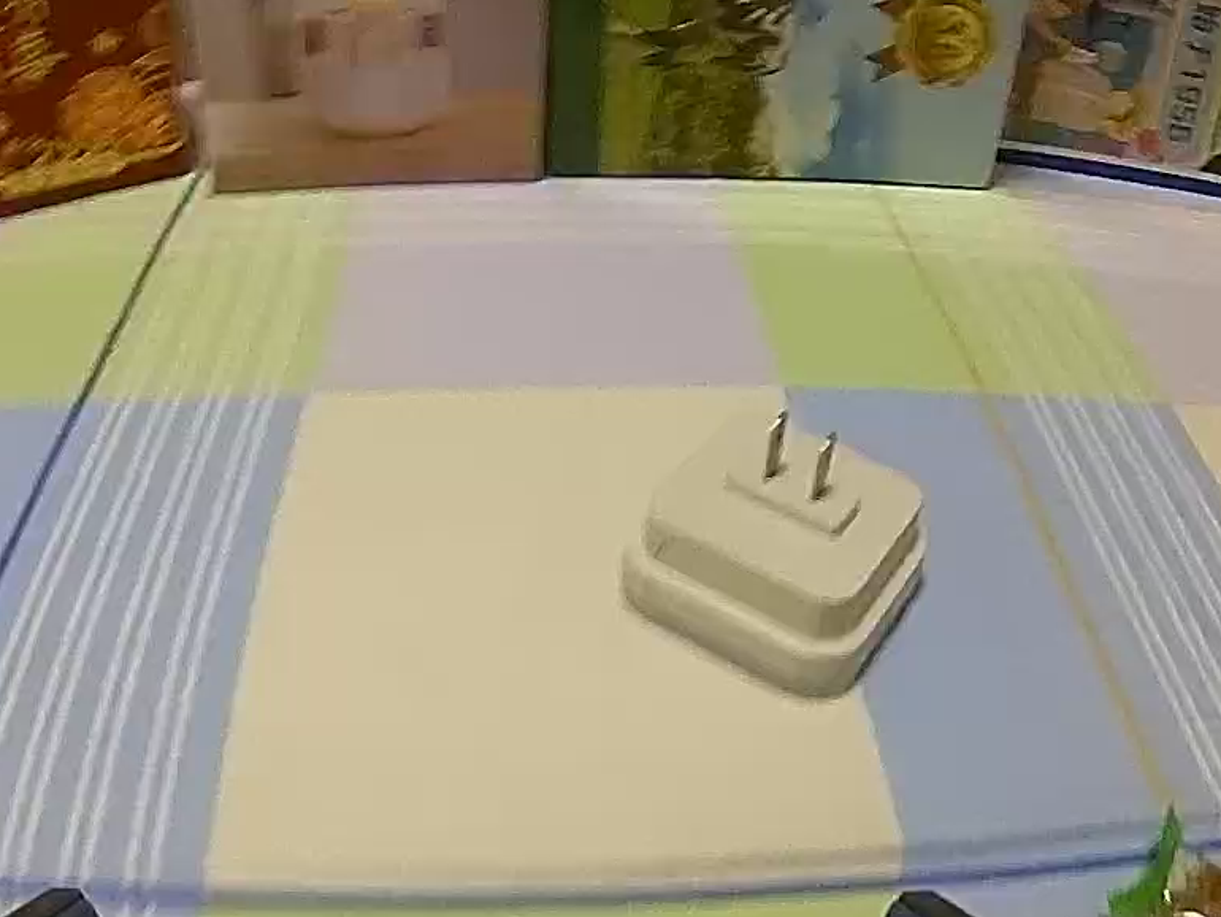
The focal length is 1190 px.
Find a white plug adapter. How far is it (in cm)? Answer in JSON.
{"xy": [777, 557], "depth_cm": 26.0}
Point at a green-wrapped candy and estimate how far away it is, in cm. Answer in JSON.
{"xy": [1207, 914], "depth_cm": 21.1}
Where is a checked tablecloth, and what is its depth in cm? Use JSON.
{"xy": [460, 700], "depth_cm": 26.7}
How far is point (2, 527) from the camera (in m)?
0.307
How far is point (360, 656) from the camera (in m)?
0.276
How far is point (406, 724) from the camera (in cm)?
26.2
